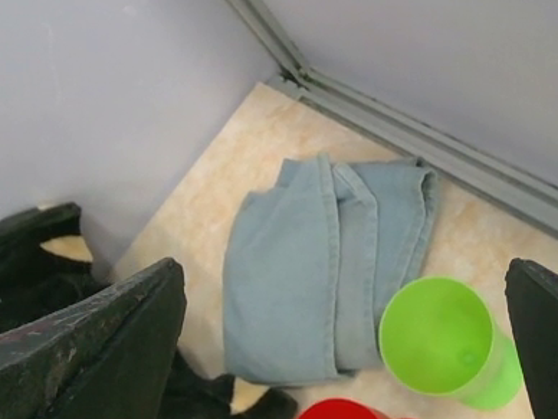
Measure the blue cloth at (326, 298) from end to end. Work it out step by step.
Real span ~ 22.6 cm
Endpoints: (321, 380), (335, 164)
Span in pixels = sqrt((335 - 321)**2 + (380 - 164)**2) = 216 px
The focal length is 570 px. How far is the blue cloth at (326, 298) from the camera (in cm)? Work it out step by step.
Depth = focal length * real span / span in pixels = 570 * 22.6 / 216 = 59.6 cm
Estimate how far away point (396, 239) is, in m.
0.583
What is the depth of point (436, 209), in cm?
62.2
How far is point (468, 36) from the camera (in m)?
0.472
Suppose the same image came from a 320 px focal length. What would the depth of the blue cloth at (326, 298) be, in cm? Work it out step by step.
Depth = focal length * real span / span in pixels = 320 * 22.6 / 216 = 33.5 cm
